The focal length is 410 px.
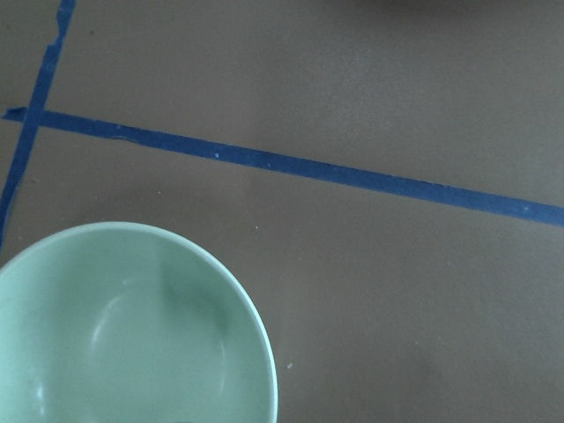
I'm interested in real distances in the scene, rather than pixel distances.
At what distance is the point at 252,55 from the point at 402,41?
0.086 meters

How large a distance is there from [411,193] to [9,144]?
232 millimetres

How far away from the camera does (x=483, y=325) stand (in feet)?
0.686

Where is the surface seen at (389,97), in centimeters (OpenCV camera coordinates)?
(6.0, -6.3, 22.9)

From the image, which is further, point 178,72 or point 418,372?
point 178,72

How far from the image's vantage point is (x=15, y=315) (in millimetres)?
186

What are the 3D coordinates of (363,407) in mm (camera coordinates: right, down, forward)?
(41, 100, 206)

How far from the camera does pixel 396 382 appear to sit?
0.207m

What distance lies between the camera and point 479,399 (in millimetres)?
204

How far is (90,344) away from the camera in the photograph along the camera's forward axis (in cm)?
21.0

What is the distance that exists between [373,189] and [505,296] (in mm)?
87

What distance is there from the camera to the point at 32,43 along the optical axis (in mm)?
246

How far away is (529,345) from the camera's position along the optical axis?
0.206 meters

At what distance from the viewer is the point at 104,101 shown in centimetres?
23.8

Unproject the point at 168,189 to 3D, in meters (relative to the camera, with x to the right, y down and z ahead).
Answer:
(-0.064, -0.011, 0.228)

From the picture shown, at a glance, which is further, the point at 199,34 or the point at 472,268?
the point at 199,34

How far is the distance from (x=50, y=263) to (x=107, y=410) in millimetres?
84

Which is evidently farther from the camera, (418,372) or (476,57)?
(476,57)

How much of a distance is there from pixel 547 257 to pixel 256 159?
163 millimetres

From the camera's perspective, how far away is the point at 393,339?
0.210 meters

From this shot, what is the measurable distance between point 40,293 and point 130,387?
6.6cm
